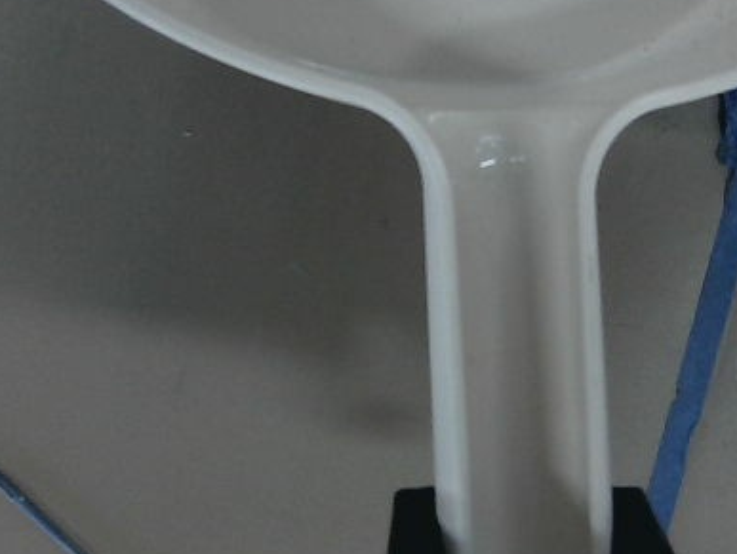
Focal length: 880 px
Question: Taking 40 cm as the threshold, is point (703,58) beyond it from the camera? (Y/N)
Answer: N

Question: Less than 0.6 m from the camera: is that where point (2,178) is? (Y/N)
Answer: Y

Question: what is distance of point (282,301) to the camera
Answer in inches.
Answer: Looks like 10.4 in.

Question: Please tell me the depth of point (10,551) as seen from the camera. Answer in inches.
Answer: I'd estimate 11.1 in.

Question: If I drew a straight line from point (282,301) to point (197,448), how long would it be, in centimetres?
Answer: I'd say 5.2 cm.

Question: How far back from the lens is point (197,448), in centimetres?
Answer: Somewhere near 27.4 cm.

